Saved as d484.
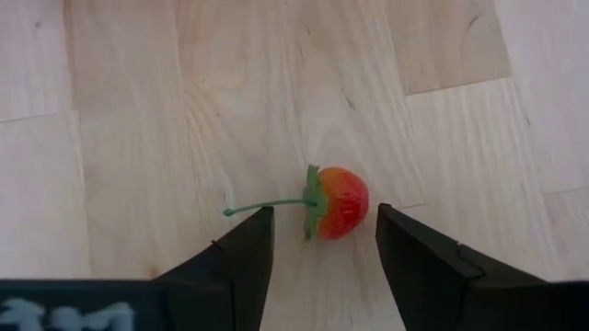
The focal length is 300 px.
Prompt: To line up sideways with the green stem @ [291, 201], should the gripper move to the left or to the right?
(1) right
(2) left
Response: 2

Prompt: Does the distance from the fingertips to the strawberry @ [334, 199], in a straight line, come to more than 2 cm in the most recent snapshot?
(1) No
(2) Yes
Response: 1

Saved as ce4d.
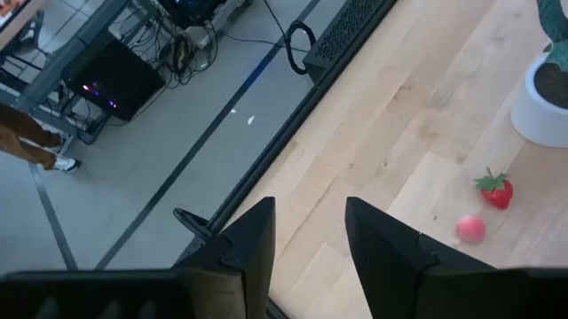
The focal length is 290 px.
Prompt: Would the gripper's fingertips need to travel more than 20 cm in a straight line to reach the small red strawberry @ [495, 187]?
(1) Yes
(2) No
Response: 1

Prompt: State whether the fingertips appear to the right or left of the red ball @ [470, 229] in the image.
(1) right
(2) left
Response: 2

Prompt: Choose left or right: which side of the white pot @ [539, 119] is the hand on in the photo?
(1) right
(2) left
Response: 2

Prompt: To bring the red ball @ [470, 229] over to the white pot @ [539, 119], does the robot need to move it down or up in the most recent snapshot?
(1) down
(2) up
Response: 2

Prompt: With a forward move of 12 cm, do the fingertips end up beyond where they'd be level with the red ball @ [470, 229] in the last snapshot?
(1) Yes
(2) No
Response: 2

